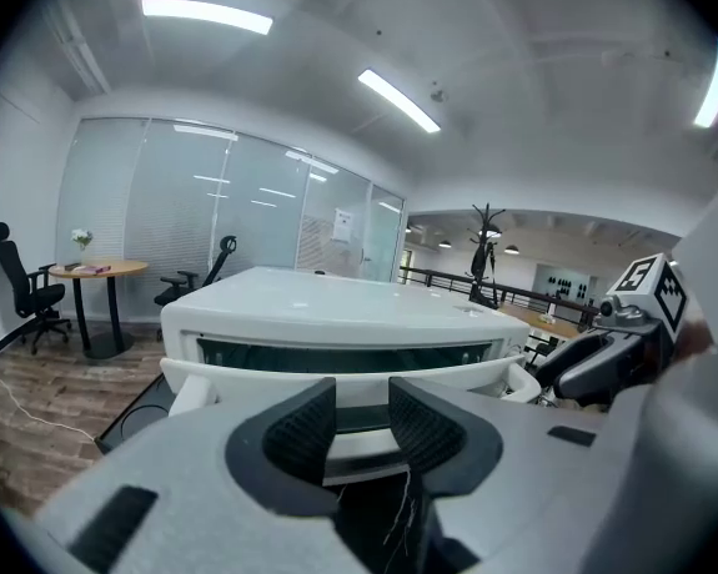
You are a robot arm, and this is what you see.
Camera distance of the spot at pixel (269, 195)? It's 2.13 meters away.
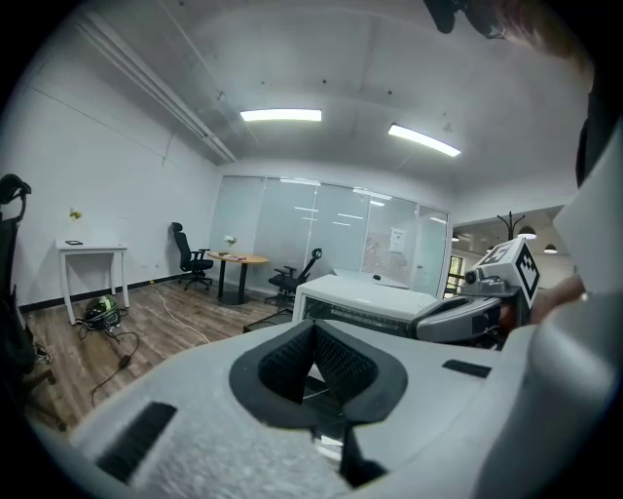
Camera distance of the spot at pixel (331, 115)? It's 2.22 meters away.
